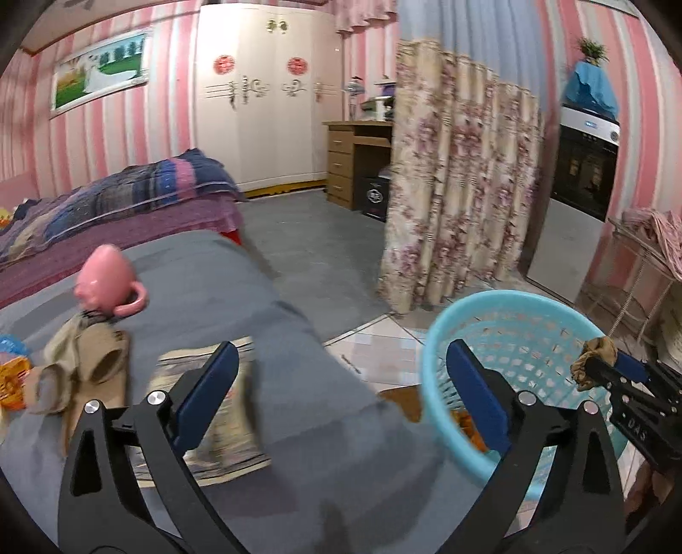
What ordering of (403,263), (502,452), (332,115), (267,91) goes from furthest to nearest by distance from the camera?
(332,115) → (267,91) → (403,263) → (502,452)

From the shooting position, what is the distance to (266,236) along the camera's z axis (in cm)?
165.3

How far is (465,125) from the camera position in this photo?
0.650 m

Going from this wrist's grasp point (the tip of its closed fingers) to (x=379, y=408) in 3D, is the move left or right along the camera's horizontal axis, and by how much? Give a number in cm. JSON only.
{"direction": "right", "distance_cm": 2.8}

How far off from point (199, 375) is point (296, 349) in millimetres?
139

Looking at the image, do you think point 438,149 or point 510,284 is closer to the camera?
point 438,149

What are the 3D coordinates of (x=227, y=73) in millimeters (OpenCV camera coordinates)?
(-1039, -1813, 1741)

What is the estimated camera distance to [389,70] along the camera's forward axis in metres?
1.881

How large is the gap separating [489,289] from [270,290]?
118.9 cm

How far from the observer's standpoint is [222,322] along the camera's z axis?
0.230 meters

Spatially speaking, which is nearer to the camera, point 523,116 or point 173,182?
point 523,116

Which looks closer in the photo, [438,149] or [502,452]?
[502,452]

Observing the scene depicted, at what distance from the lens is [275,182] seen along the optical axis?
2542 millimetres

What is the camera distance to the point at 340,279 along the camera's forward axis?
1241 mm

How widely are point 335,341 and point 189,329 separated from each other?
0.716 m

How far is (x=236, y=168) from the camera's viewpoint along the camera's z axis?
2255 mm

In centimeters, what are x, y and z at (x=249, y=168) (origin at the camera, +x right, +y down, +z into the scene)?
(-88.6, -100.8, 233.2)

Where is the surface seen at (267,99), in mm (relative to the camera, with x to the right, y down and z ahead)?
(-711, -1657, 2081)

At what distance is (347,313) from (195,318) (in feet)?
2.689

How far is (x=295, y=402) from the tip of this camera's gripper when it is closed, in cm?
7.7

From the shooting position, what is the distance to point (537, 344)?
269mm

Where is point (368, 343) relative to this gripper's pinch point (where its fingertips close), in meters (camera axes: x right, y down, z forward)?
(0.098, 0.215, 0.761)

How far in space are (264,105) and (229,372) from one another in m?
2.675

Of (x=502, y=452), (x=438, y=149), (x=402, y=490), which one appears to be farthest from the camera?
(x=438, y=149)

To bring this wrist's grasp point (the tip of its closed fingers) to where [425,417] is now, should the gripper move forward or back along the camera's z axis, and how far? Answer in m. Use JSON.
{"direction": "forward", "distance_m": 0.032}

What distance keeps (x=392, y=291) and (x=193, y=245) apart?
69.6 cm

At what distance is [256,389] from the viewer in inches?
6.91
